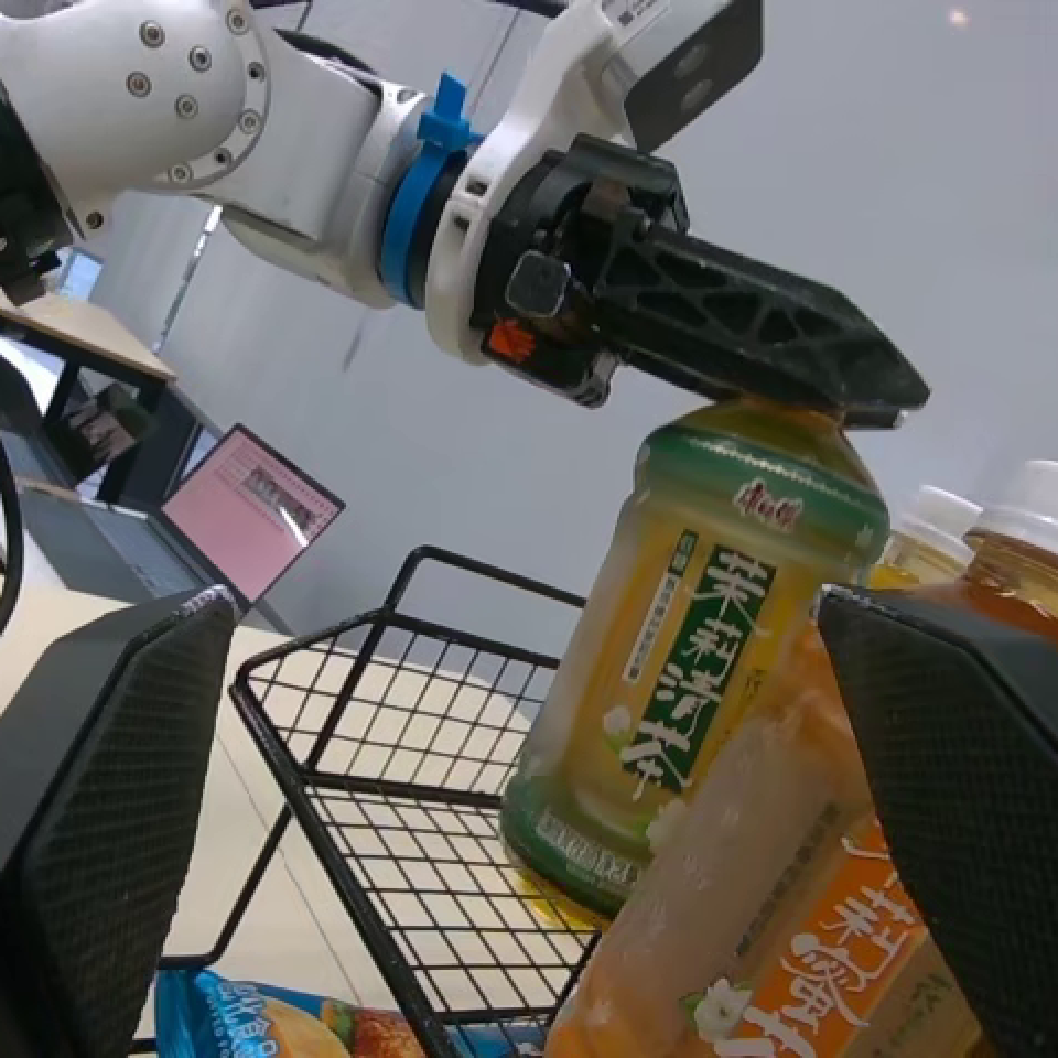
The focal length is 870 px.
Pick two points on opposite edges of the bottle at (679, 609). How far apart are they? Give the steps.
True size ≈ 12.2 cm
Edges: (507, 845), (823, 415)
Apparent size = √((823 - 507)² + (845 - 415)²) = 534 px
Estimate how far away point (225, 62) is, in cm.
21.6
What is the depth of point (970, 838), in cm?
7.5
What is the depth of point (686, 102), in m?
0.228
